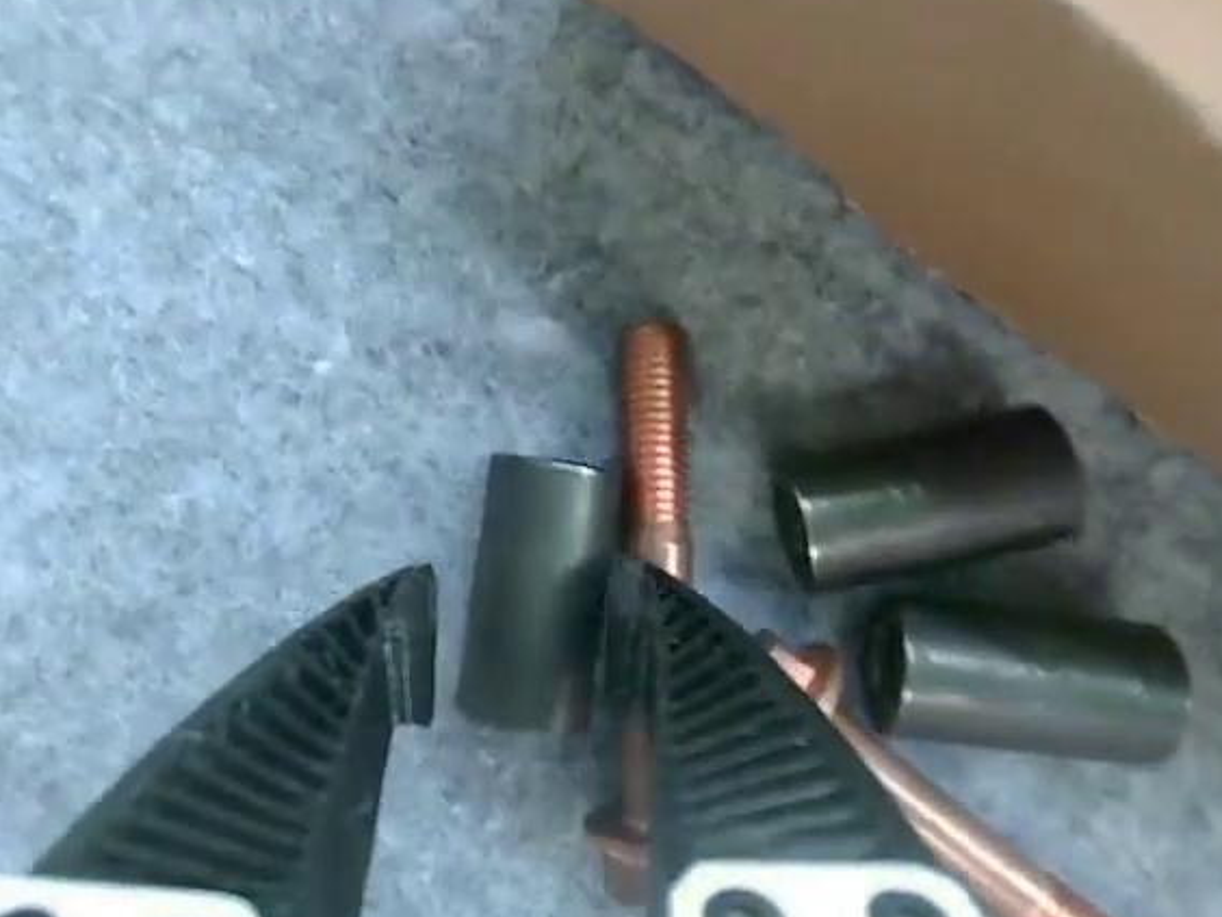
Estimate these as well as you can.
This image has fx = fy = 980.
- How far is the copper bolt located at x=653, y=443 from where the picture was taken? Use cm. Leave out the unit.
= 13.4
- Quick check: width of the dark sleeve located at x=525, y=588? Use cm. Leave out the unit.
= 1.8
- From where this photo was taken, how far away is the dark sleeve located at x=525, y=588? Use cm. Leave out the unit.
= 12.8
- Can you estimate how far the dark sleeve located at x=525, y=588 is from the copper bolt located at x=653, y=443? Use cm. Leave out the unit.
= 2.6
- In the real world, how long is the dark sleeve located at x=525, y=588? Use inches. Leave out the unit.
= 1.4
